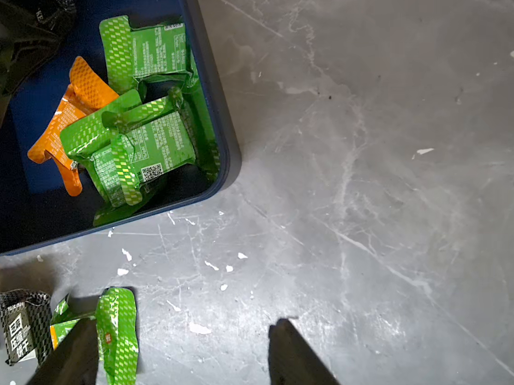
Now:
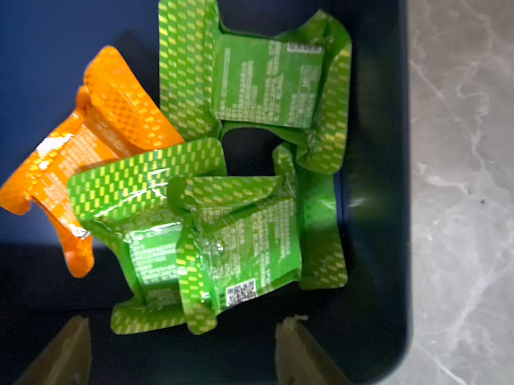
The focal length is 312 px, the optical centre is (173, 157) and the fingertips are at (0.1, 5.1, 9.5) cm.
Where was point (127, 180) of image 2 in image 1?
[92, 127]
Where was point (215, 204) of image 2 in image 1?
[132, 122]
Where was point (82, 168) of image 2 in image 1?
[68, 125]
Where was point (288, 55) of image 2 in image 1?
[165, 32]
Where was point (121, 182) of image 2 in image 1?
[89, 129]
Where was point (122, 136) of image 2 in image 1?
[90, 104]
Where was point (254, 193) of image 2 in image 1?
[153, 111]
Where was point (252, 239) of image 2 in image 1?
[153, 137]
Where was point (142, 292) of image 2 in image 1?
[107, 196]
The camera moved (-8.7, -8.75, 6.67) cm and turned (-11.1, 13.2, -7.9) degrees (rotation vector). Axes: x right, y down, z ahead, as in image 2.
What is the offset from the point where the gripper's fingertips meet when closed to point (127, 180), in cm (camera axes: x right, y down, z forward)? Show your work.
Same point in image 1: (92, 127)
Lens distortion: small
Without the rotation = (92, 127) rotated by (11.1, -13.2, 7.9) degrees = (13, 40)
Parallax in y = 40 - 180 = -140 px
Pixels from centre = 40 - 157 = -117 px
Depth = (focal length * move down - pixels from centre * move ahead) / parallax = (312 * (-8.75) - (-117) * 6.67) / (-140) = (-2730 - (-780.39)) / (-140) = -1949.61 / (-140) = 13.9 cm
Right of the camera = (x - centre x) * depth / focal length = (127 - 173) * 13.9 / 312 = -2.0 cm
Down from the camera = (y - centre y) * depth / focal length = (180 - 157) * 13.9 / 312 = 1.0 cm
Offset = (right, down, depth) - fingertips = (-2.0, 1.0, 13.9) - (0.1, 5.1, 9.5) = (-2.1, -4.1, 4.4) cm
Is that point where the fingertips would close? no
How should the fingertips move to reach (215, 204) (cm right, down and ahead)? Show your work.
Same point in image 1: (132, 122)
Lens distortion: small
Without the rotation = (132, 122) rotated by (11.1, -13.2, 7.9) degrees = (62, 43)
Parallax in y = 43 - 204 = -161 px
Pixels from centre = 43 - 157 = -114 px
Depth = (focal length * move down - pixels from centre * move ahead) / parallax = (312 * (-8.75) - (-114) * 6.67) / (-161) = (-2730 - (-760.38)) / (-161) = -1969.62 / (-161) = 12.2 cm
Right of the camera = (x - centre x) * depth / focal length = (215 - 173) * 12.2 / 312 = 1.6 cm
Down from the camera = (y - centre y) * depth / focal length = (204 - 157) * 12.2 / 312 = 1.8 cm
Offset = (right, down, depth) - fingertips = (1.6, 1.8, 12.2) - (0.1, 5.1, 9.5) = (1.5, -3.3, 2.7) cm
Is that point where the fingertips would close? no
